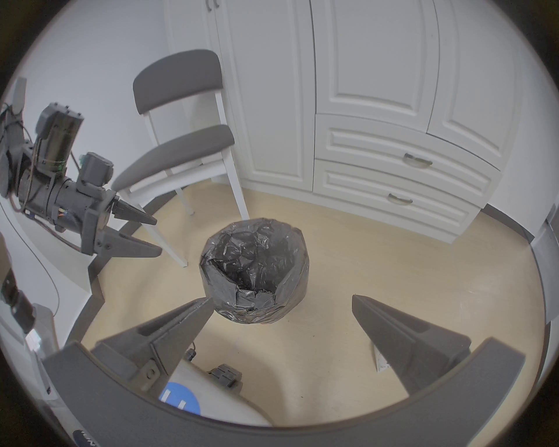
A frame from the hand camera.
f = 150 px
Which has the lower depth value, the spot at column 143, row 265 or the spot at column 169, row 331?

The spot at column 169, row 331

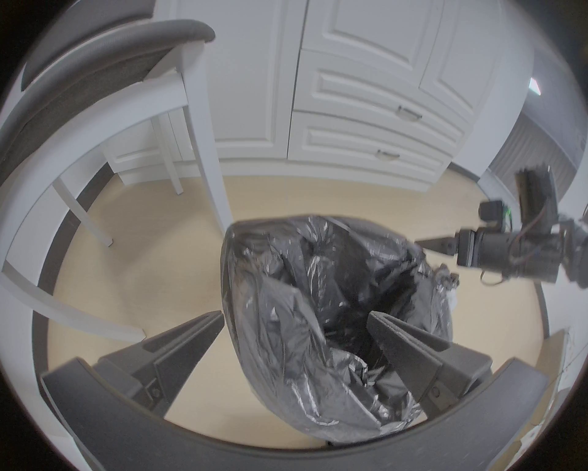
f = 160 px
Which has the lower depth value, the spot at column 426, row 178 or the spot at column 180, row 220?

The spot at column 180, row 220

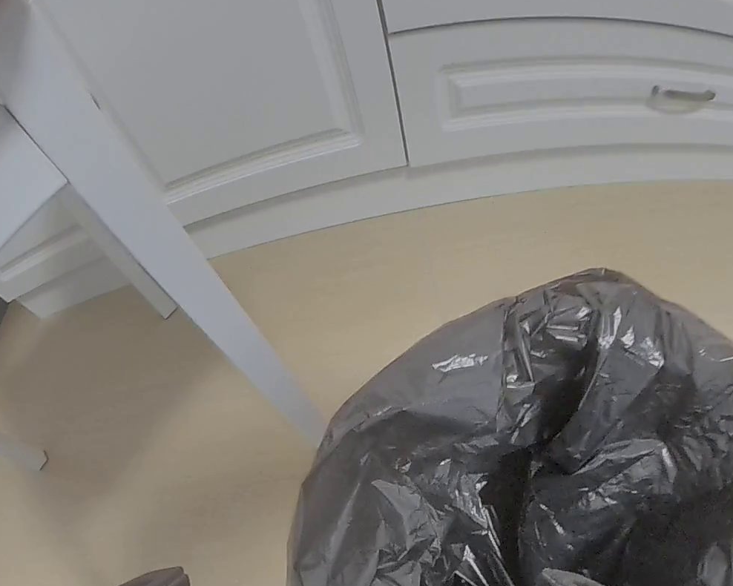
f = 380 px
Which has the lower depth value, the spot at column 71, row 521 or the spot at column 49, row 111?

The spot at column 49, row 111

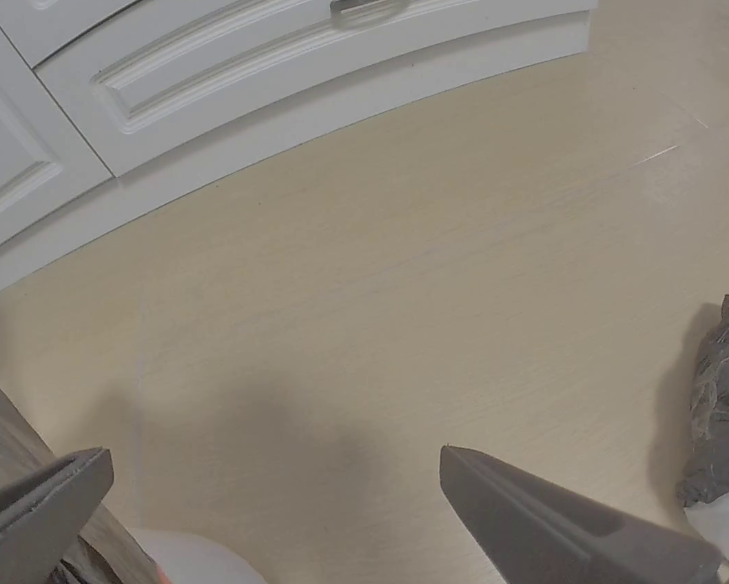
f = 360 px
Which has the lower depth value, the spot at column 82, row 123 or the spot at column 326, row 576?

The spot at column 326, row 576

